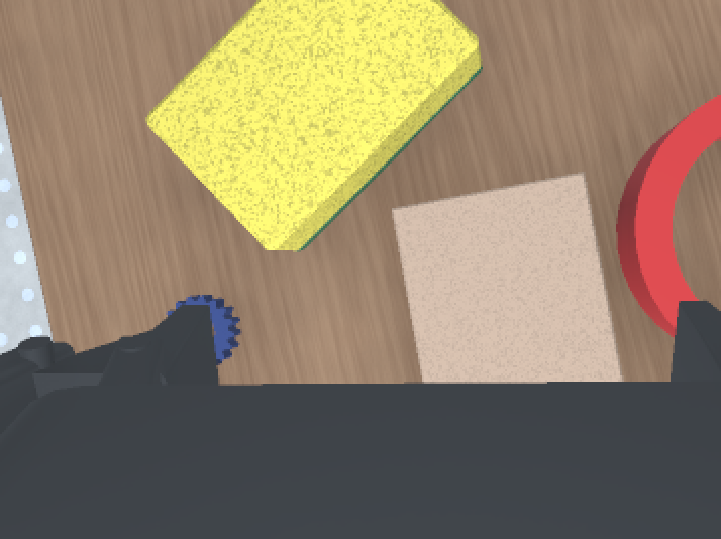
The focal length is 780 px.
Operator: How far must I translate sideways so my jaws align with the box at pixel [507, 285]? Tell me briefly.
Robot: Something like 0.023 meters to the right.
Operator: Is the sponge at pixel [318, 87] to the gripper's left or to its right? Tell me briefly.
Robot: left
Operator: If we only count the gripper's forward direction, how far is the box at pixel [507, 285] from the fingertips? Tell me briefly.
Robot: 0.125 meters or so.
Operator: Please give the horizontal and the vertical move that line up the jaws with the point at [79, 73]. Tell me briefly.
Robot: Correction is 0.156 meters to the left and 0.019 meters up.
Operator: For alignment with the point at [465, 164], what lateral step should the arm take? Tell me briefly.
Robot: Probably 0.010 meters to the right.
Operator: What is the remaining forward travel for the fingers to reach the sponge at pixel [318, 87]? Tell me briefly.
Robot: Approximately 0.160 meters.
